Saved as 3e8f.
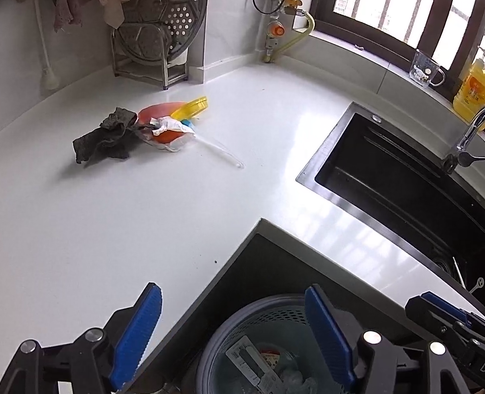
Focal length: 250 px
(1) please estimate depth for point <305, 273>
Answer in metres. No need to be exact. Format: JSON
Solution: {"value_m": 0.37}
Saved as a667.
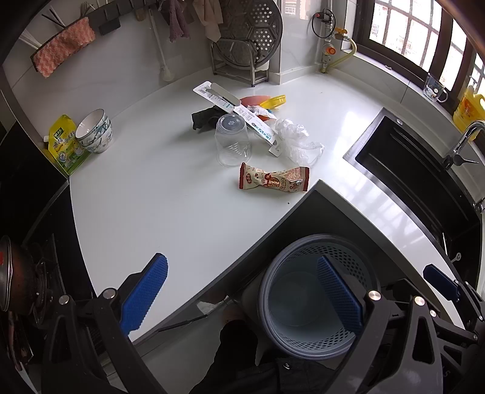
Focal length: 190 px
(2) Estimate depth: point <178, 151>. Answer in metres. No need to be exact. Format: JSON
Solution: {"value_m": 0.40}
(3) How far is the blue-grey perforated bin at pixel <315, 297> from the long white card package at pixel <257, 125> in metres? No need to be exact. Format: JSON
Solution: {"value_m": 0.52}
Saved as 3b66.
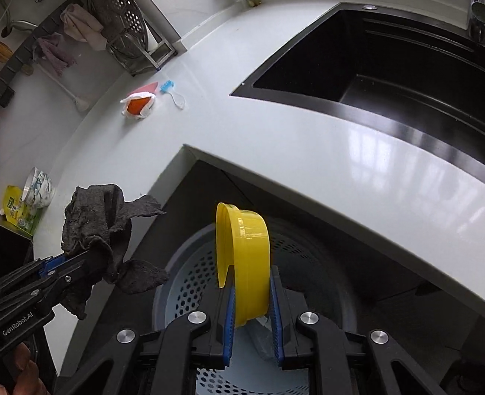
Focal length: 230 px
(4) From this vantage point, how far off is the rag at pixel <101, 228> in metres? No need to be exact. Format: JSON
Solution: {"value_m": 0.15}
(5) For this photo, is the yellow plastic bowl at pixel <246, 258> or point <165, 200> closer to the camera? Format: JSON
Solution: {"value": "yellow plastic bowl at pixel <246, 258>"}
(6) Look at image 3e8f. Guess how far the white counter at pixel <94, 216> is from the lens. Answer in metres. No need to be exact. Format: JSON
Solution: {"value_m": 0.29}
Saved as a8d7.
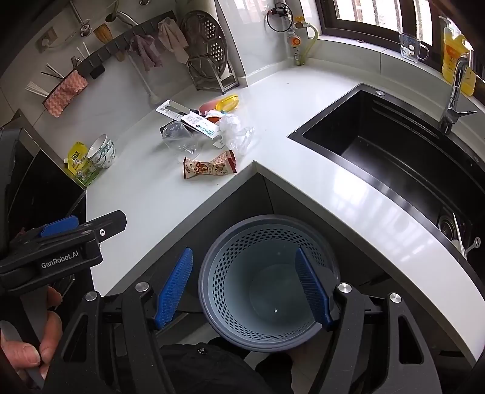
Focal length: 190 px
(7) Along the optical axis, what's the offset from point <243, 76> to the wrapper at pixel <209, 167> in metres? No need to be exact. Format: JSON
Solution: {"value_m": -0.21}
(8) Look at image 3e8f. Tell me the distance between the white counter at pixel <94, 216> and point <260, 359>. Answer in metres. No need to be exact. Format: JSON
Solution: {"value_m": 0.38}
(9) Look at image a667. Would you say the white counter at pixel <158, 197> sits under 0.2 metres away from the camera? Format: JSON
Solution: {"value": false}
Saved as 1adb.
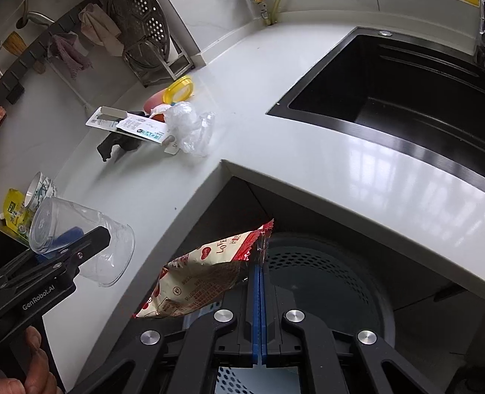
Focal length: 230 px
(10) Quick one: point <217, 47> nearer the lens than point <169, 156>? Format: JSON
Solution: {"value": false}
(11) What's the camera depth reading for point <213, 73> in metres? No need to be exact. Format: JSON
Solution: {"value_m": 0.49}
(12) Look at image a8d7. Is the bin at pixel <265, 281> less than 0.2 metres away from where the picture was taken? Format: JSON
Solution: {"value": false}
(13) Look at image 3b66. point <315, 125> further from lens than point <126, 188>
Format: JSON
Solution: {"value": false}
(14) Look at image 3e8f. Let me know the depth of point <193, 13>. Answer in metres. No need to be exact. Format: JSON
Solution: {"value_m": 0.39}
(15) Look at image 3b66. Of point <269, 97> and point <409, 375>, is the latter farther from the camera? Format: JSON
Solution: {"value": false}
